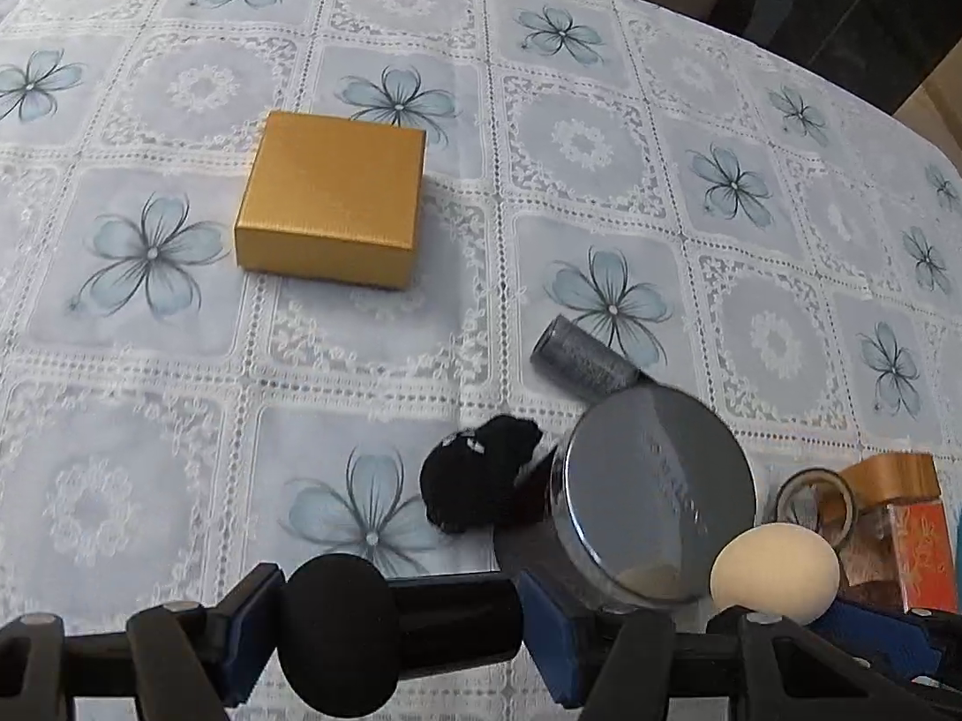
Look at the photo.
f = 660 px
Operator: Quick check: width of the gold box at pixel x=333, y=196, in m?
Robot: ~0.086 m
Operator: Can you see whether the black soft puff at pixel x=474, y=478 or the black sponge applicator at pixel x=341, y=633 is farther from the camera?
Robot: The black soft puff
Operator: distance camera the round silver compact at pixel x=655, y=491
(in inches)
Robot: ~8.5 in
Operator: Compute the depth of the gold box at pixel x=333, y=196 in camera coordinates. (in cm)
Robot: ~30.6 cm
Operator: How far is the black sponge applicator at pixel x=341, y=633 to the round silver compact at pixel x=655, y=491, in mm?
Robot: ~132 mm
